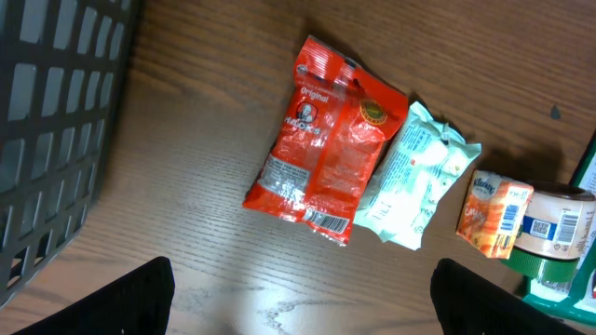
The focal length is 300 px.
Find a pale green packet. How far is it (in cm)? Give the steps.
Position in the image: (429, 158)
Edges: (378, 233), (448, 125)
Span in the image = √((448 − 378)² + (233 − 125)²) = 129 px
Physical span ≈ 12.7 cm
Distance = focal length × physical span ÷ span in the image = 300 × 12.7 ÷ 129 = 29.5 cm
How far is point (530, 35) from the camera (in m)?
0.291
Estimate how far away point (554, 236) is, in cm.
26.8
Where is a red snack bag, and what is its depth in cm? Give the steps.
Position in the image: (346, 113)
Edges: (300, 220), (360, 66)
Span in the image = √((360 − 300)² + (220 − 66)²) = 165 px
Physical span ≈ 15.0 cm
Distance = focal length × physical span ÷ span in the image = 300 × 15.0 ÷ 165 = 27.3 cm
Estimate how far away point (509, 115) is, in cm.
30.7
